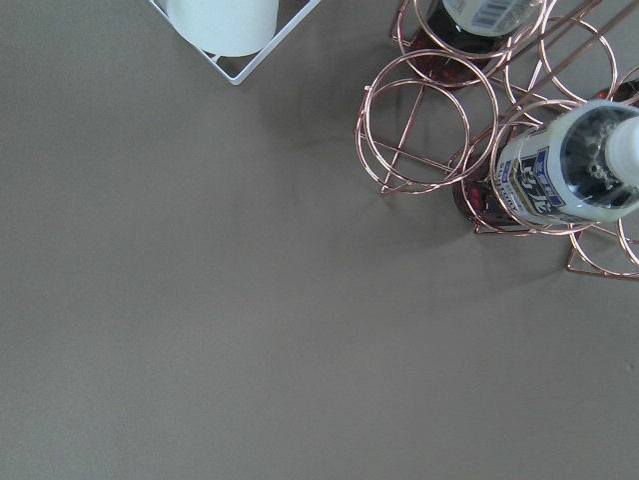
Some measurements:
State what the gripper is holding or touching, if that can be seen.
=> Can't tell; no gripper is visible.
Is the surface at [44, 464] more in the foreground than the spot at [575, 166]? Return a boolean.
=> false
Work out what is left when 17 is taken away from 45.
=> Taking 17 away from 45 leaves 28.
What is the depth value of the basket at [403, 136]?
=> Its depth is about 40.6 centimetres.
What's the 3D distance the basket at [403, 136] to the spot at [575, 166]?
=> The distance is about 18.7 centimetres.
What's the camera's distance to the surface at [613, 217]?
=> It's about 24.6 centimetres away.
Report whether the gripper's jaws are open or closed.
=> Can't tell; the jaws aren't in view.
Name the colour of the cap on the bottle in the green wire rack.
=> White, but the rack is copper-coloured.
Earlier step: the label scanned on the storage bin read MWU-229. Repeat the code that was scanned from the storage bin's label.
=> MWU-229
